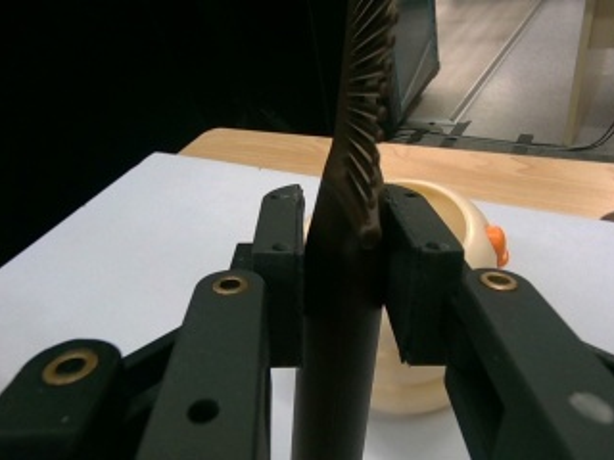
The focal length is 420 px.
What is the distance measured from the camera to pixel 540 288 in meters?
0.27

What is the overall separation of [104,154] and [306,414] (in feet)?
3.73

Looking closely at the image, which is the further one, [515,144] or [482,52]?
[482,52]

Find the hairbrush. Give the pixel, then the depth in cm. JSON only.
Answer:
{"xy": [346, 238], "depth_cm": 8.8}

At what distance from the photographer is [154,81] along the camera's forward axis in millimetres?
1193

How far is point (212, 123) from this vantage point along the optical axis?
1420 mm

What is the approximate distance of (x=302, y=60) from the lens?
1.26m

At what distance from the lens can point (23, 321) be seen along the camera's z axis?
1.247 feet

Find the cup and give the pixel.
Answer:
(451,223)

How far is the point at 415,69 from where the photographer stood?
5.959 ft

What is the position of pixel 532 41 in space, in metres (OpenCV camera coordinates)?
(1.141, -0.956, 2.088)

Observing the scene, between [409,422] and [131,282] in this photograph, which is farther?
[131,282]

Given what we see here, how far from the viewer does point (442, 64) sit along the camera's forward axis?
2.16 meters

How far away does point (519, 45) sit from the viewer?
2.09 m

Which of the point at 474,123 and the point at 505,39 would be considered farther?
the point at 505,39

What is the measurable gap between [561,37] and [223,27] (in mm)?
1705

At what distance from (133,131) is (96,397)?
1225mm

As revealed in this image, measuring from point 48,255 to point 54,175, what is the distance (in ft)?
2.05

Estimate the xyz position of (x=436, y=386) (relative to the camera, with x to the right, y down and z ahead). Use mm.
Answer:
(66, 79, 210)
